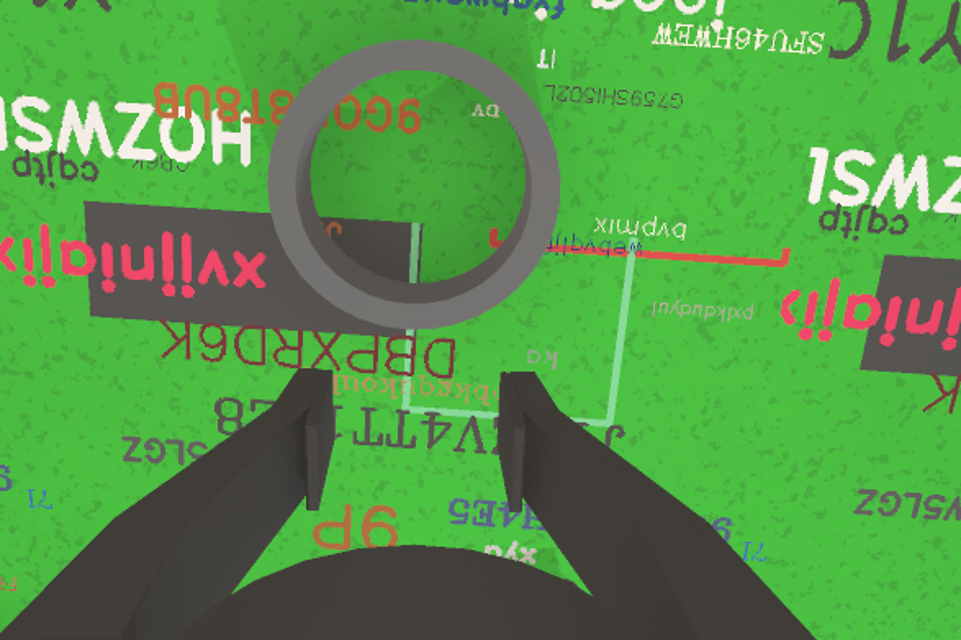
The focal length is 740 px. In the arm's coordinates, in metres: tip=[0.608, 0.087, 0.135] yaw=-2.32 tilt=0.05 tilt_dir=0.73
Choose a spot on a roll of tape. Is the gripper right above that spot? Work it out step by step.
Roll of tape: at (365, 283)
Going straight down, the gripper lands at: (435, 260)
Gap right in the picture ≈ -0.023 m
Gap up in the picture ≈ -0.004 m
Picture right, in the arm's axes = (cos(yaw), sin(yaw)) = (cos(-2.32), sin(-2.32)) = (-0.681, -0.732)
Picture up, in the arm's axes = (-sin(yaw), cos(yaw)) = (0.732, -0.681)
Move = gap right · picture right + gap up · picture up = -0.023 · (-0.681, -0.732) + (-0.004) · (0.732, -0.681) = (0.013, 0.020) m
Goal = tip + move = (0.608, 0.087) + (0.013, 0.020) = (0.621, 0.107) m
Distance to move = √(0.013² + 0.020²) = 0.024 m
Lined up (within 0.02 m)? 0.024 ≥ 0.02, so no
